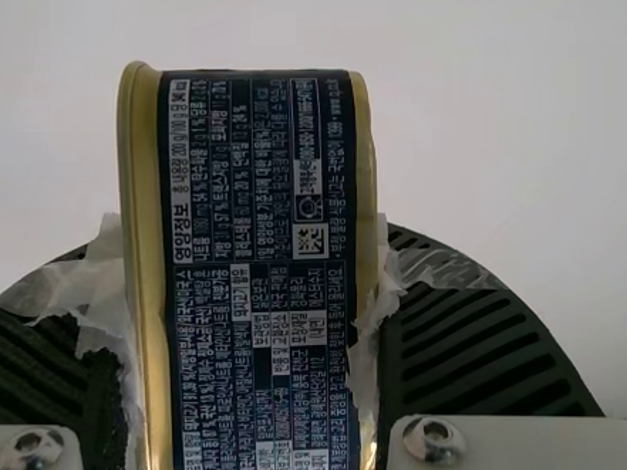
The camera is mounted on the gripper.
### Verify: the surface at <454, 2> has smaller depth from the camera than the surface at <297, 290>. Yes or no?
no

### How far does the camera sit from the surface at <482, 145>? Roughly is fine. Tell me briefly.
Roughly 28 inches.

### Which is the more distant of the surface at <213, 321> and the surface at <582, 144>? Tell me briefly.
Farther: the surface at <582, 144>

